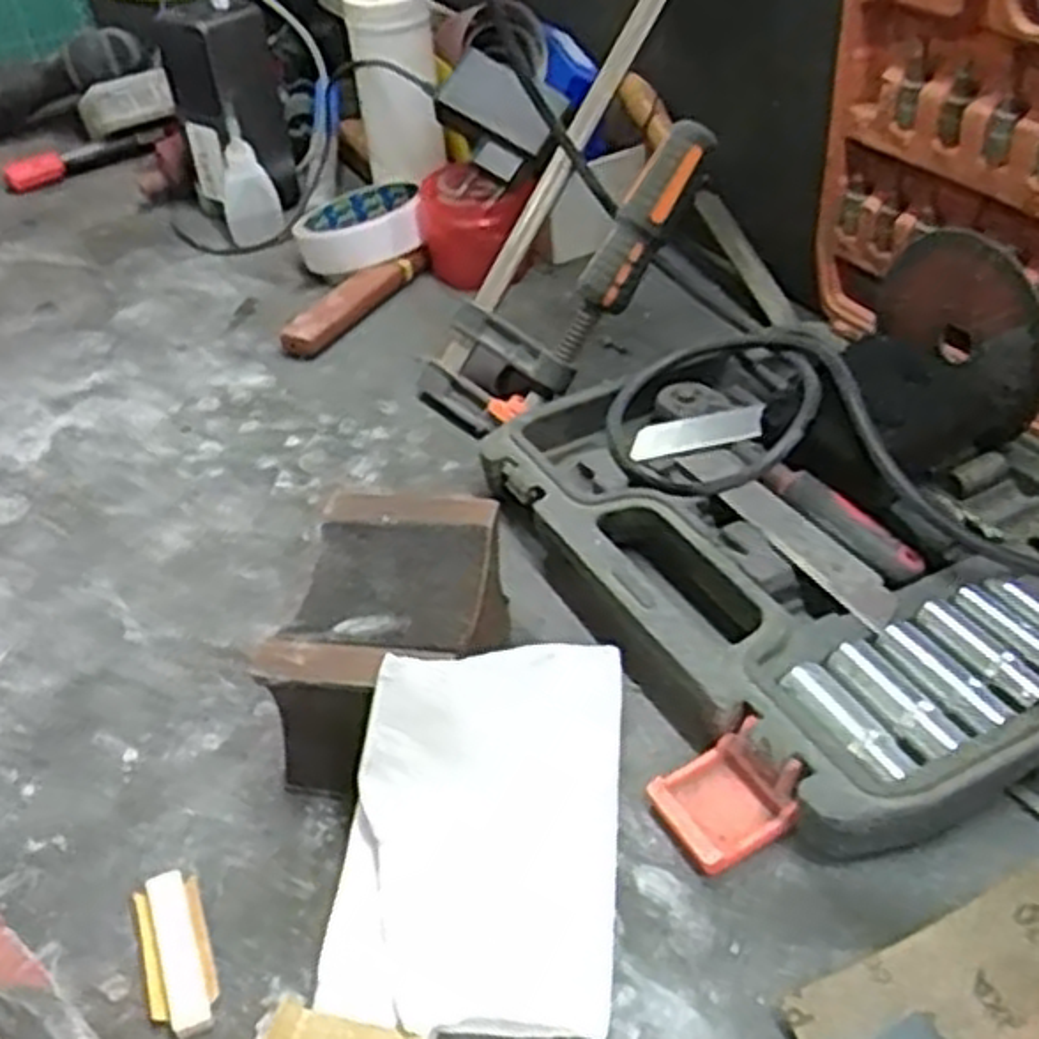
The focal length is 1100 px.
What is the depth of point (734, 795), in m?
0.335
